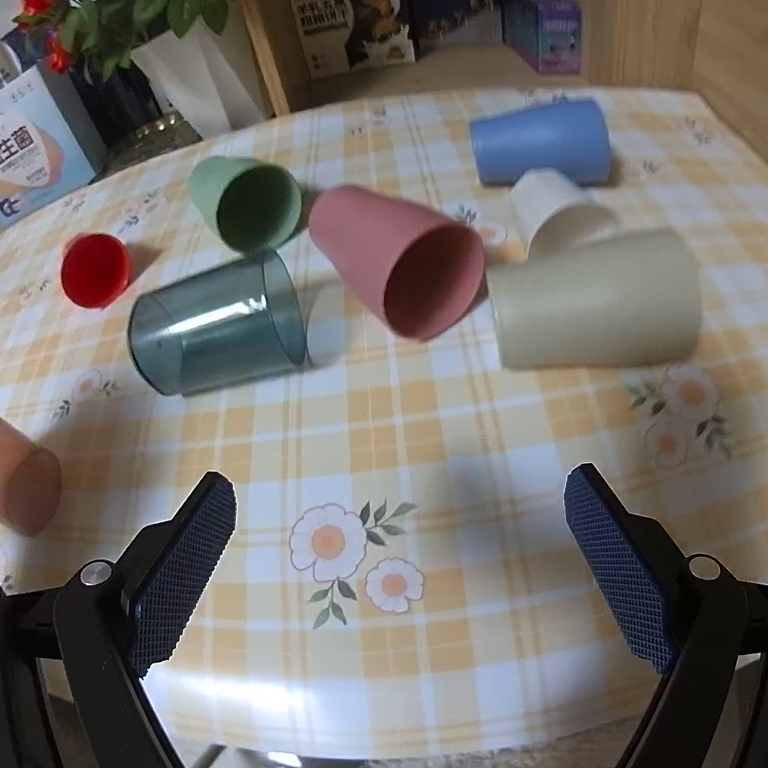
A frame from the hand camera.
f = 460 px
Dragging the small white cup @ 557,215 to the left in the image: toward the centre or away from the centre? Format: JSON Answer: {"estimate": "toward the centre"}
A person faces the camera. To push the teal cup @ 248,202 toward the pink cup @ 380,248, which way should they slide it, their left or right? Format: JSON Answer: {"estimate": "left"}
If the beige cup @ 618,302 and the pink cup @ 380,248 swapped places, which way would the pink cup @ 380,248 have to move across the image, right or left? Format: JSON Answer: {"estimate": "right"}
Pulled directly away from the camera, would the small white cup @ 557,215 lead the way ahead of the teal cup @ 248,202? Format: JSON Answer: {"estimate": "no"}
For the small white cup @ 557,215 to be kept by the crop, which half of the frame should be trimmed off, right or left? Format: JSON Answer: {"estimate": "left"}
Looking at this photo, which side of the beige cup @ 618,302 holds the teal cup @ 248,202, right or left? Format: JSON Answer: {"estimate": "left"}
